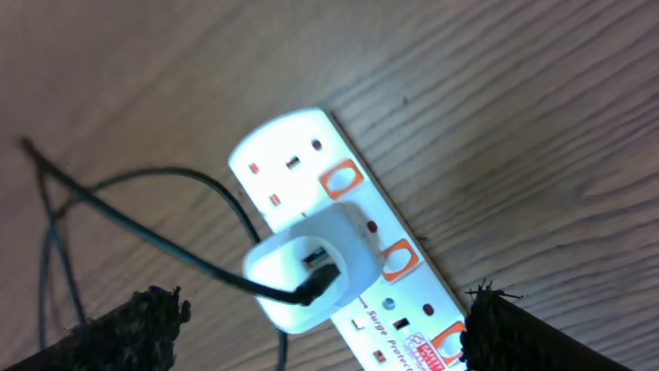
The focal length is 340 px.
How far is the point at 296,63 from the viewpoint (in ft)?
0.696

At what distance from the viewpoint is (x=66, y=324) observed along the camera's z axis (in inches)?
11.55

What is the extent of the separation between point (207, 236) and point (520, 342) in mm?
215

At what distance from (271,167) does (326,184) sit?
3.6 centimetres

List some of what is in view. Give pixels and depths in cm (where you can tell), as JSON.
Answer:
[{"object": "white adapter", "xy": [310, 270]}, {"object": "strip", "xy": [300, 155], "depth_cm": 19.1}]

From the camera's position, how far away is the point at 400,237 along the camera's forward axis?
18.6 cm

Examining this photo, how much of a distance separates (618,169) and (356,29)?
6.36 inches

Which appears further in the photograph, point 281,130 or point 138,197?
point 138,197

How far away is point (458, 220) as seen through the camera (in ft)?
0.643

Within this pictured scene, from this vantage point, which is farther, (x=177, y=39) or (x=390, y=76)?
(x=177, y=39)

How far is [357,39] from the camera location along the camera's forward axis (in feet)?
0.657

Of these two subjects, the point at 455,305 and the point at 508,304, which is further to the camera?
the point at 455,305

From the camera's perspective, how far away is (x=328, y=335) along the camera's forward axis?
0.750ft

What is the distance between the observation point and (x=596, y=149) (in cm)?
17.5

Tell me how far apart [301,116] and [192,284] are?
0.158 meters

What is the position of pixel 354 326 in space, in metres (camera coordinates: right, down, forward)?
(0.016, 0.083, 0.194)

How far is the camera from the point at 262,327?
24.2 centimetres

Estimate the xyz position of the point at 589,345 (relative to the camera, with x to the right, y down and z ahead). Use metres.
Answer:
(0.148, 0.091, 0.186)
